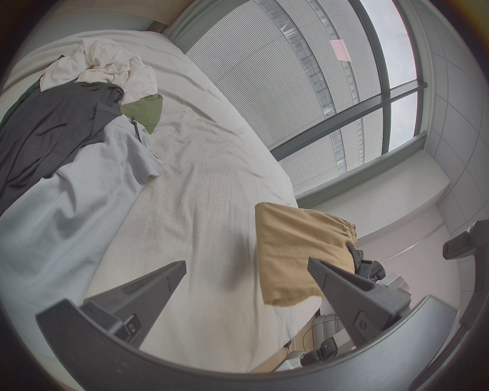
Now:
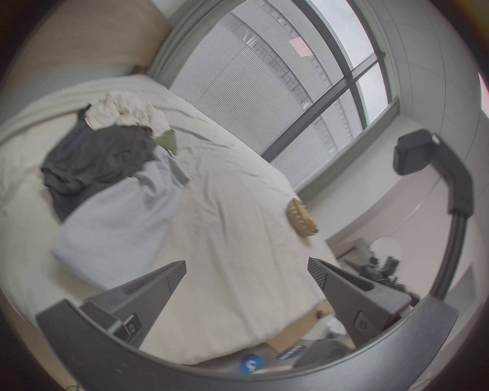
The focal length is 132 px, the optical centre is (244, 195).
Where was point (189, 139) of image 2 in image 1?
[184, 113]
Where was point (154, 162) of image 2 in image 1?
[99, 145]
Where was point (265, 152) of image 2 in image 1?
[274, 148]
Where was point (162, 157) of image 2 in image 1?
[116, 136]
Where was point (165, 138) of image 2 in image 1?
[141, 106]
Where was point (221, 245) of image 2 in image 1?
[183, 292]
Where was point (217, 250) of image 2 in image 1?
[175, 302]
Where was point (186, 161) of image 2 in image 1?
[164, 144]
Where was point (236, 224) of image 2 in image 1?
[216, 254]
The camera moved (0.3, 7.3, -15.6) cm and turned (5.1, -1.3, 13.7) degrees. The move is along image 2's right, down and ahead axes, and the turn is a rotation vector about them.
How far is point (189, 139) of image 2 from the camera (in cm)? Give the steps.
Match in image 1: (184, 113)
Lens distortion: too large to triangulate
Depth ~ 55.6 cm
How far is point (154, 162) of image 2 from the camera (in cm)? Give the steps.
Match in image 1: (99, 145)
Lens distortion: too large to triangulate
Depth ~ 28.7 cm
